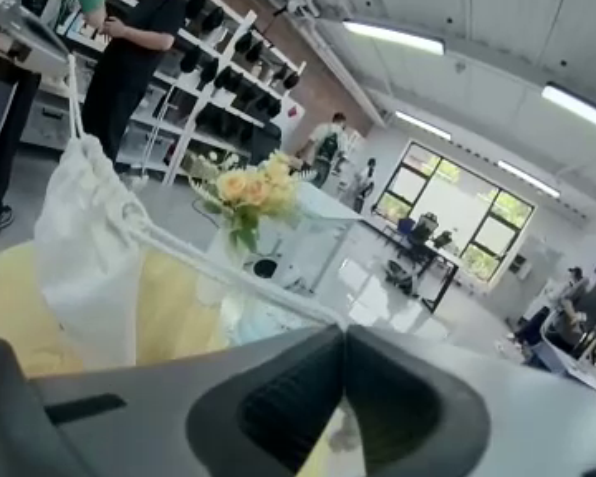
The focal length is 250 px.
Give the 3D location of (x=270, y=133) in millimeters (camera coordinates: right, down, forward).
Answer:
(-391, -1350, 3094)

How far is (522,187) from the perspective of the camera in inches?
133.37

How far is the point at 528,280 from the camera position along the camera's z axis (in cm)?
369.0

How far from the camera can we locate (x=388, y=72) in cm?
348.2

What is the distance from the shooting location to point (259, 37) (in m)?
2.19

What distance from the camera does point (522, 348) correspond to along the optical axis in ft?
9.79

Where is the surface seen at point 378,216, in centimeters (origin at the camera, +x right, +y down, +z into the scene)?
(169.4, -45.5, 507.7)

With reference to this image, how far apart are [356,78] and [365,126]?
1482 mm

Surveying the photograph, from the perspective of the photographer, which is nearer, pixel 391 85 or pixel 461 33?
pixel 461 33

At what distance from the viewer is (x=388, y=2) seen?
1830 mm

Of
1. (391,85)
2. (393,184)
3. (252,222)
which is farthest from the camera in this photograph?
(393,184)

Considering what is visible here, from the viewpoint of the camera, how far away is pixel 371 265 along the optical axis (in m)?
3.73

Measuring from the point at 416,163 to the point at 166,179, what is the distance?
4341mm

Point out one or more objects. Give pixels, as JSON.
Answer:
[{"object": "bag", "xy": [83, 249]}, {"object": "string", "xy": [217, 274]}]

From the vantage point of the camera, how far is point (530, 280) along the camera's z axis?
367.1 centimetres

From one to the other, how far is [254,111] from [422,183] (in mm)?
3478

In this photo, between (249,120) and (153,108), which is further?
(249,120)

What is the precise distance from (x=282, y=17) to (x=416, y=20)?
189.1 cm
